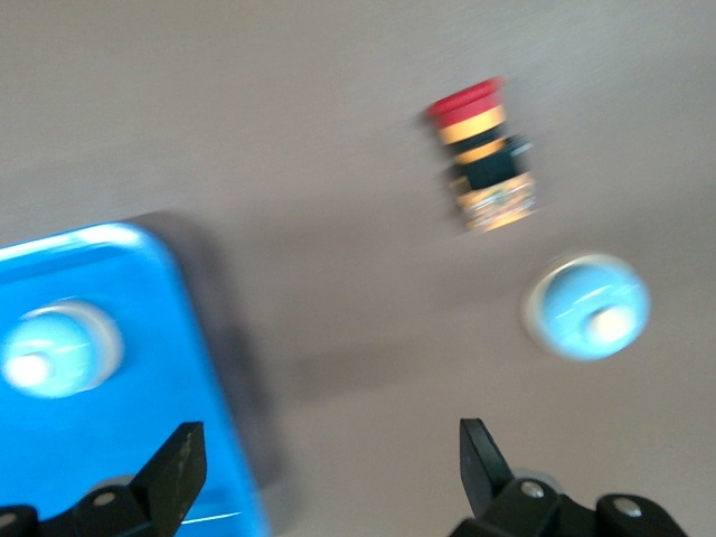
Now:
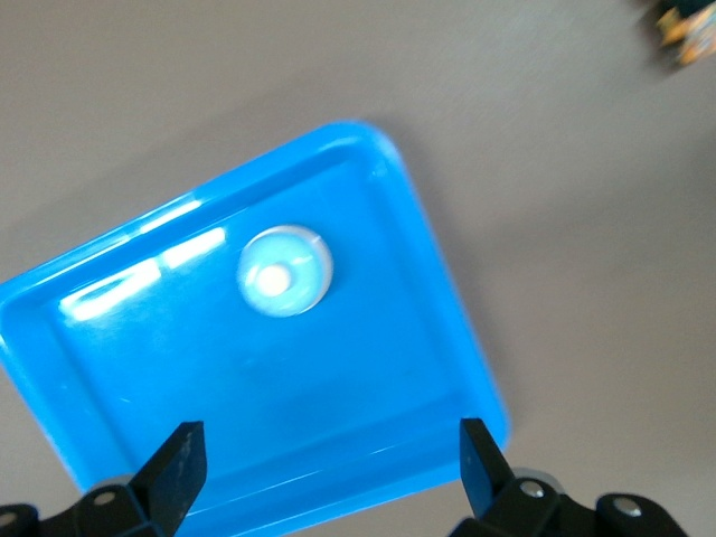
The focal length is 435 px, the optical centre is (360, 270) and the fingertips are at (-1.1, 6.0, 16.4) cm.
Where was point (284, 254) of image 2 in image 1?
[49, 342]
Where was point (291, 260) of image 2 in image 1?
[57, 348]
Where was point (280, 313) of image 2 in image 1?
[50, 395]
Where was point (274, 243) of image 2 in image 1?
[43, 327]
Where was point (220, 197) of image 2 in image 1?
out of view
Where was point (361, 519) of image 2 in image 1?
out of view
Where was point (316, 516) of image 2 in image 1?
out of view
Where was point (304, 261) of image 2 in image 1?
[77, 348]
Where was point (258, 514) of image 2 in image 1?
out of view
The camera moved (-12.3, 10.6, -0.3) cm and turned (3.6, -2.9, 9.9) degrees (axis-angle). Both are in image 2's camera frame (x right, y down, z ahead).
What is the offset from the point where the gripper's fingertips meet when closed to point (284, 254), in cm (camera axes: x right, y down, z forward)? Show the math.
Same point in image 1: (49, 342)
Lens distortion: small
Corrected for the turn = (49, 342) rotated by (-3.6, 2.9, -9.9) degrees = (95, 417)
Disparity in x = 95 - 284 = -189 px
Pixels from centre = 95 - 360 = -265 px
Depth = (focal length · move right - pixels from centre · move ahead) / disparity = (435 · (-12.3) - (-265) · (-0.3)) / (-189) = (-5350.5 - 79.5) / (-189) = -5430 / (-189) = 28.7 cm
Right of the camera = (x - centre x) · depth / focal length = (284 - 360) · 28.7 / 435 = -5.0 cm
Down from the camera = (y - centre y) · depth / focal length = (254 - 270) · 28.7 / 435 = -1.1 cm
Offset = (right, down, depth) - fingertips = (-5.0, -1.1, 28.7) - (-1.1, 6.0, 16.4) = (-3.9, -7.1, 12.3) cm
Between the fingers? no
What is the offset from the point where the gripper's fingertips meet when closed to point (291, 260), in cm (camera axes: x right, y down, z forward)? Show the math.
Same point in image 1: (57, 348)
Lens distortion: small
Corrected for the turn = (57, 348) rotated by (-3.6, 2.9, -9.9) degrees = (104, 422)
Disparity in x = 104 - 291 = -187 px
Pixels from centre = 104 - 360 = -256 px
Depth = (focal length · move right - pixels from centre · move ahead) / disparity = (435 · (-12.3) - (-256) · (-0.3)) / (-187) = (-5350.5 - 76.8) / (-187) = -5427.3 / (-187) = 29.0 cm
Right of the camera = (x - centre x) · depth / focal length = (291 - 360) · 29.0 / 435 = -4.6 cm
Down from the camera = (y - centre y) · depth / focal length = (260 - 270) · 29.0 / 435 = -0.7 cm
Offset = (right, down, depth) - fingertips = (-4.6, -0.7, 29.0) - (-1.1, 6.0, 16.4) = (-3.5, -6.7, 12.6) cm
Between the fingers? no
